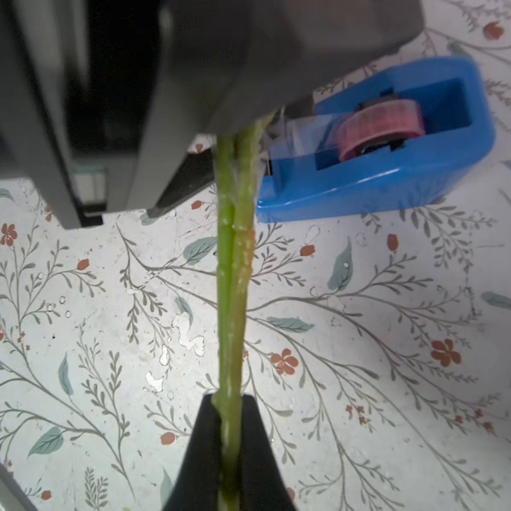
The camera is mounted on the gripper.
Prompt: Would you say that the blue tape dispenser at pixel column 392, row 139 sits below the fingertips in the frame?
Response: No.

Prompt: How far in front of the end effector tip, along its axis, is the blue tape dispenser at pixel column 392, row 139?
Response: About 3.1 in.

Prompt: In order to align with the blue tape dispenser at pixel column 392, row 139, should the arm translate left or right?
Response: Right for the blue tape dispenser at pixel column 392, row 139.

